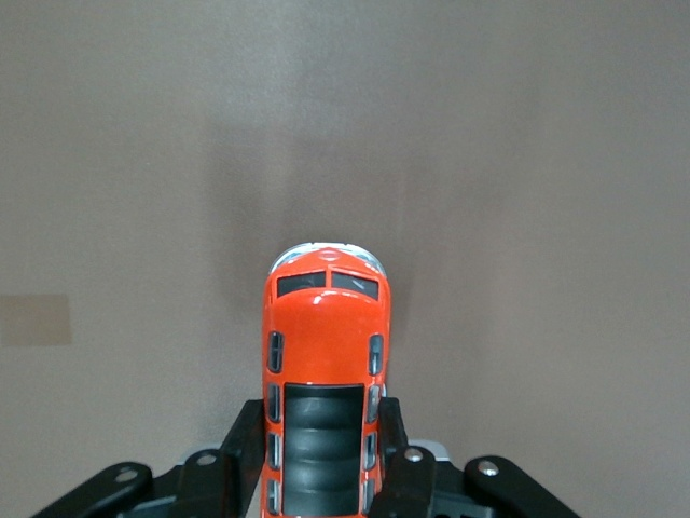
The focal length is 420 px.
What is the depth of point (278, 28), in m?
0.174
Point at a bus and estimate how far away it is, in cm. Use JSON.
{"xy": [327, 291], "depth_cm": 13.9}
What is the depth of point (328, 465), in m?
0.141
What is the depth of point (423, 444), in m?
0.180
